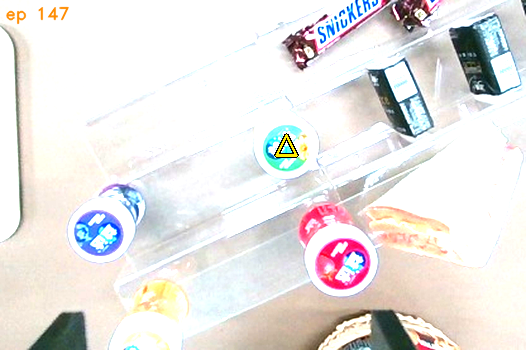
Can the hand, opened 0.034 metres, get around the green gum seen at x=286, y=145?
no
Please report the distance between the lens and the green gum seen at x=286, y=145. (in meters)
Roughly 0.429 metres.
